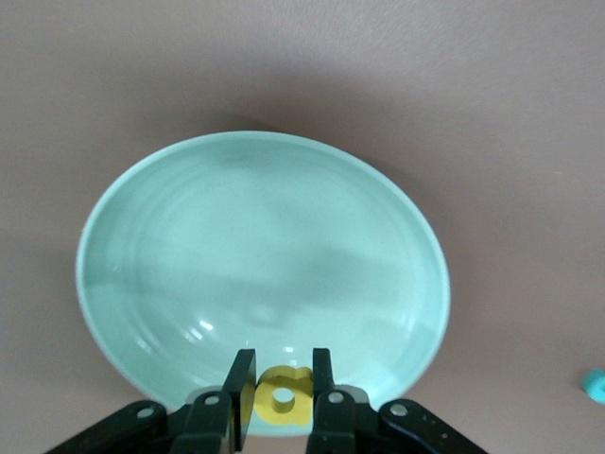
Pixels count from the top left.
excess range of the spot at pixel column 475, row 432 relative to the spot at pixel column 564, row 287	0.059 m
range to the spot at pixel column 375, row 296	0.217 m
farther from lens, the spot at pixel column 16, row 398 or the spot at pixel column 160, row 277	the spot at pixel column 16, row 398
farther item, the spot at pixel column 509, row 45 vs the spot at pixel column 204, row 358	the spot at pixel column 204, row 358
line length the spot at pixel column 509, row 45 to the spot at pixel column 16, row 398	0.388 m
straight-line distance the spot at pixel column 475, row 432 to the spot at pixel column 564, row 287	0.135 m
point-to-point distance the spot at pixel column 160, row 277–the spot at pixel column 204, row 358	0.065 m
